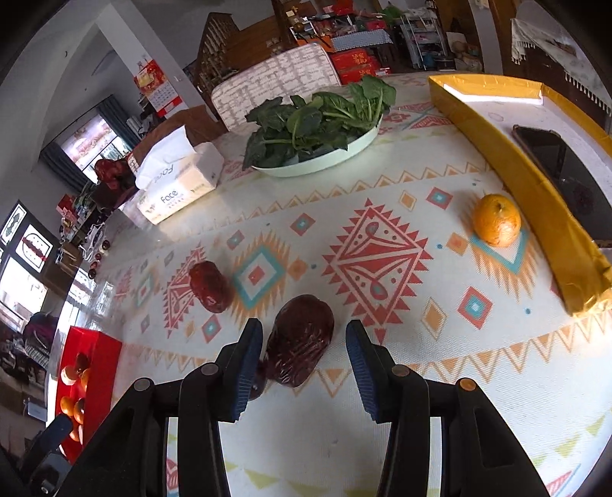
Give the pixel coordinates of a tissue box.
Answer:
(176,191)

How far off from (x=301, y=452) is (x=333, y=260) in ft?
0.411

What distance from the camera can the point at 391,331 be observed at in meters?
0.119

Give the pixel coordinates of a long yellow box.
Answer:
(536, 191)

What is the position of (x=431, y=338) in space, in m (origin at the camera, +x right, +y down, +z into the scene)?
(0.069, 0.040, 0.107)

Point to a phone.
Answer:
(562, 164)

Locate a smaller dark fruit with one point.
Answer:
(258, 379)

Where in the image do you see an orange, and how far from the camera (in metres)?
(496, 220), 0.097 metres

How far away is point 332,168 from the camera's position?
223 mm

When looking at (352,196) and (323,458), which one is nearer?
(323,458)

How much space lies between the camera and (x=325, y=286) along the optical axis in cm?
15.3

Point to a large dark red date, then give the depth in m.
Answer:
(300, 340), 0.111 m

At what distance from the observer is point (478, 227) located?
0.367ft

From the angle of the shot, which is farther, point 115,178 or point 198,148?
point 115,178

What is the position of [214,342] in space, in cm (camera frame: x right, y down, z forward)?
(-6.8, 6.0, 16.4)

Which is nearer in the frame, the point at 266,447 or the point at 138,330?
the point at 266,447

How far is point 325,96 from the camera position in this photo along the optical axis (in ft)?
0.650

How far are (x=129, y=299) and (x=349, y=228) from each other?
0.305 metres

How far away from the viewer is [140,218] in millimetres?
437

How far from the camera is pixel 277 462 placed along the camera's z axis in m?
0.098

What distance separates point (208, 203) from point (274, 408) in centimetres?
26.9

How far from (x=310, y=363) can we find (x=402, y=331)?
0.173ft

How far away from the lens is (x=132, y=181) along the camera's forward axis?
112.29 inches
